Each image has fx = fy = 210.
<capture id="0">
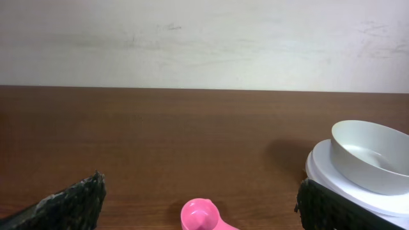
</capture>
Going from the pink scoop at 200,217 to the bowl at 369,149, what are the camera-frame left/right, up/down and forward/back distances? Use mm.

Right: 270 mm; up: 74 mm; forward: 70 mm

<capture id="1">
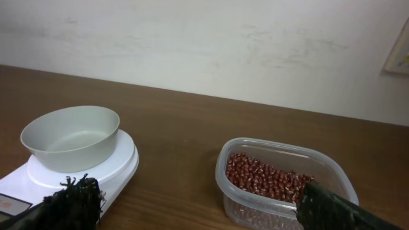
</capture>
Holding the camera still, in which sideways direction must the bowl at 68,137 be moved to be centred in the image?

Right

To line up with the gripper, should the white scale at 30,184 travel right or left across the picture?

Right

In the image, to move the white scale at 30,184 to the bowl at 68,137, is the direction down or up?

Up

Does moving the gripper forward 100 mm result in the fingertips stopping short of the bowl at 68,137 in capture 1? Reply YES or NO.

YES

